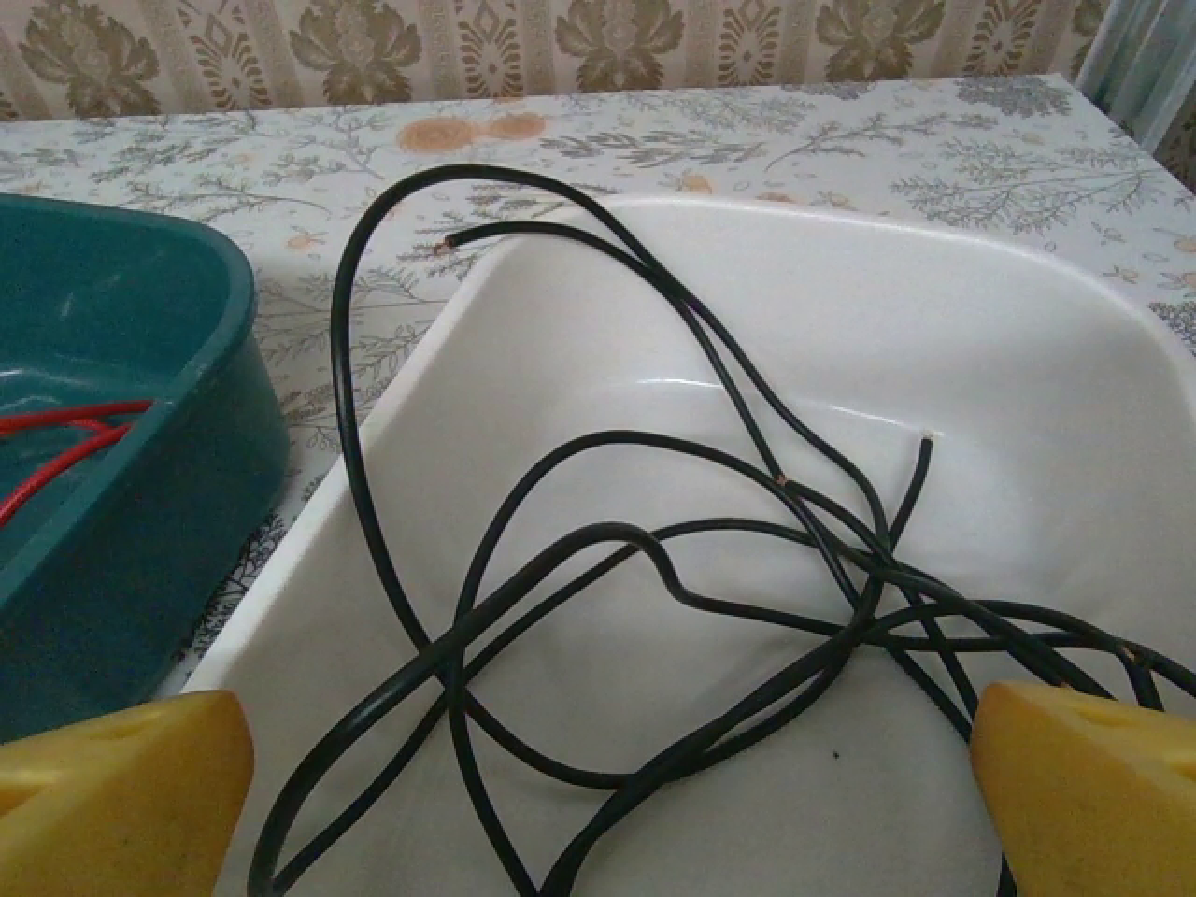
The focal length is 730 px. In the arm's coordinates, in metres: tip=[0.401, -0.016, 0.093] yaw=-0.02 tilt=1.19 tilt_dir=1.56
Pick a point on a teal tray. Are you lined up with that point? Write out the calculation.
Teal tray: pixel (113, 339)
Going straight down, the gripper lands at: (621, 873)
Gap right in the image ≈ -0.157 m
Gap up in the image ≈ 0.149 m
Image right, in the arm's axes = (cos(yaw), sin(yaw)) = (cos(-0.02), sin(-0.02)) = (1.000, -0.020)
Image up, in the arm's axes = (-sin(yaw), cos(yaw)) = (0.020, 1.000)
Move = gap right × image right + gap up × image up = -0.157 × (1.000, -0.020) + 0.149 × (0.020, 1.000) = (-0.154, 0.152) m
Target = tip + move = (0.401, -0.016) + (-0.154, 0.152) = (0.247, 0.136) m
Distance to move = √((-0.154)² + 0.152²) = 0.216 m
Lined up (within 0.02 m)? 0.216 ≥ 0.02, so no
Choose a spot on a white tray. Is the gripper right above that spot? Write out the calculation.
White tray: pixel (785, 221)
Going straight down, the gripper lands at: (621, 873)
Gap right in the image ≈ 0.051 m
Gap up in the image ≈ 0.142 m
Image right, in the arm's axes = (cos(yaw), sin(yaw)) = (cos(-0.02), sin(-0.02)) = (1.000, -0.020)
Image up, in the arm's axes = (-sin(yaw), cos(yaw)) = (0.020, 1.000)
Move = gap right × image right + gap up × image up = 0.051 × (1.000, -0.020) + 0.142 × (0.020, 1.000) = (0.054, 0.141) m
Target = tip + move = (0.401, -0.016) + (0.054, 0.141) = (0.455, 0.125) m
Distance to move = √(0.054² + 0.141²) = 0.151 m
Lined up (within 0.02 m)? 0.151 ≥ 0.02, so no
